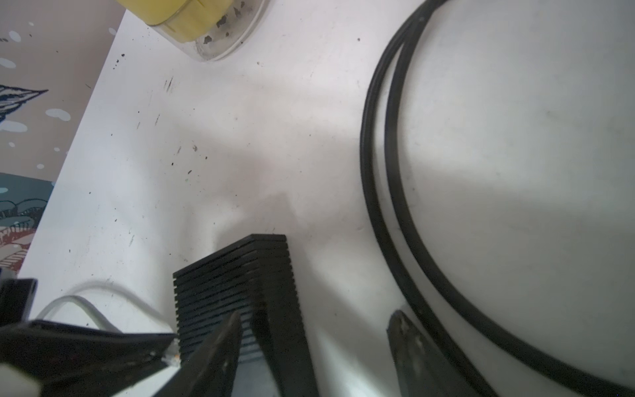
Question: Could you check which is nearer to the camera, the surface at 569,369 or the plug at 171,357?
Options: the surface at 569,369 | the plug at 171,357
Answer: the surface at 569,369

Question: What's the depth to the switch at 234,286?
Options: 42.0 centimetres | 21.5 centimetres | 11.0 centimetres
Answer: 11.0 centimetres

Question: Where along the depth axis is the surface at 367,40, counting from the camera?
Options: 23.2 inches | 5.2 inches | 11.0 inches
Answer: 5.2 inches

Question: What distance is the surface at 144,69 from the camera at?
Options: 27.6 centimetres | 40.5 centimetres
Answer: 27.6 centimetres

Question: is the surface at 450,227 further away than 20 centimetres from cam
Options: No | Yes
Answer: No

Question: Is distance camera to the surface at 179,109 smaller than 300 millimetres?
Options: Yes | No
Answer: Yes

